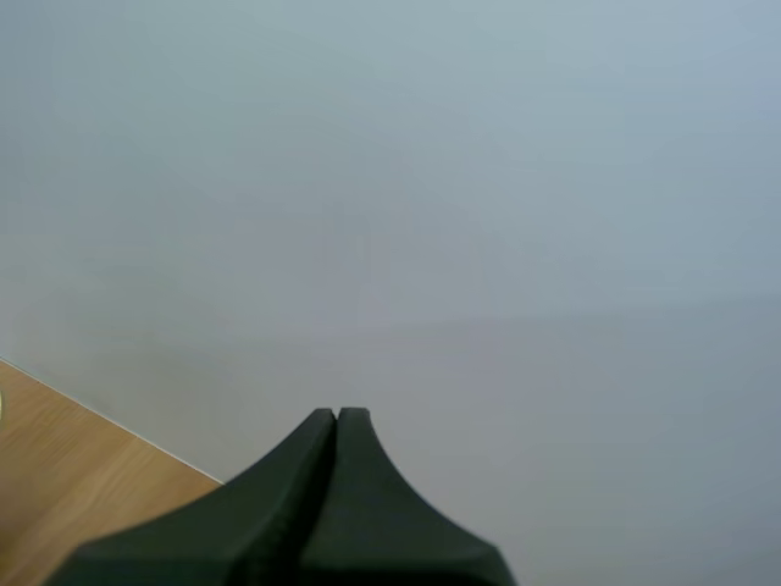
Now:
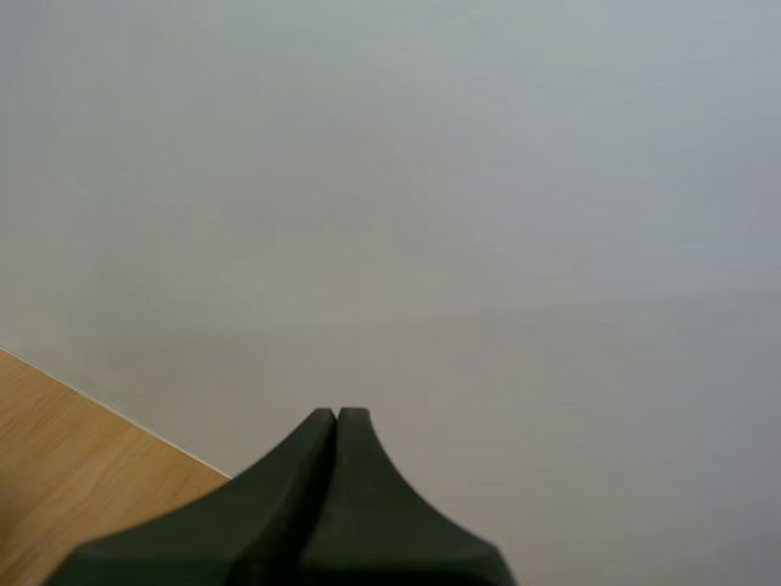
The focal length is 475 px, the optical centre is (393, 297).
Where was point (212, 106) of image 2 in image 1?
[212, 121]
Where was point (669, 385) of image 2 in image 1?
[665, 390]
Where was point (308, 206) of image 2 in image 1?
[306, 218]
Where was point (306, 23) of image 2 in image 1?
[303, 40]
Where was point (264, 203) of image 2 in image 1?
[263, 215]
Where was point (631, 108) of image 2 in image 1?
[621, 119]
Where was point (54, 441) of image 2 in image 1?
[56, 453]
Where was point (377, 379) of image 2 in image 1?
[377, 387]
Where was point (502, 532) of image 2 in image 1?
[503, 540]
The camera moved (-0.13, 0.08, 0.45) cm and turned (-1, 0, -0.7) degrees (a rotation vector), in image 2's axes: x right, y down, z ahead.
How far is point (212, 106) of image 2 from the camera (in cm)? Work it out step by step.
Match in image 1: (212, 121)
Lens distortion: small
Corrected for the turn = (212, 121) rotated by (1, 0, 0.7) degrees = (213, 109)
Disparity in y = 109 - 106 = 3 px, too small to triangulate
Depth ≈ 32.8 cm
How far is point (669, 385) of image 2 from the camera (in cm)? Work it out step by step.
Match in image 1: (665, 390)
Lens distortion: small
Corrected for the turn = (665, 390) rotated by (1, 0, 0.7) degrees = (663, 385)
Disparity in x = 663 - 669 = -6 px, too small to triangulate
Depth ≈ 33.4 cm
